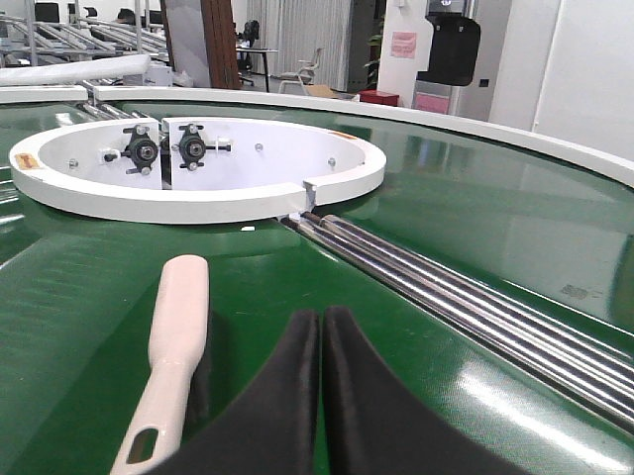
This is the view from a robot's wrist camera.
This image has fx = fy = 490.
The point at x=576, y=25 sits 120.3 inches from the camera.
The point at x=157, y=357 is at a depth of 11.8 inches.
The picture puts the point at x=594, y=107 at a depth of 120.6 inches.
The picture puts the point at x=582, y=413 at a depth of 14.4 inches.
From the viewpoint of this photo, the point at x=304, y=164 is 44.0 inches away.
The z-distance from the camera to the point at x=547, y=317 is 19.4 inches.
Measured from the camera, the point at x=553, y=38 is 124.8 inches away.
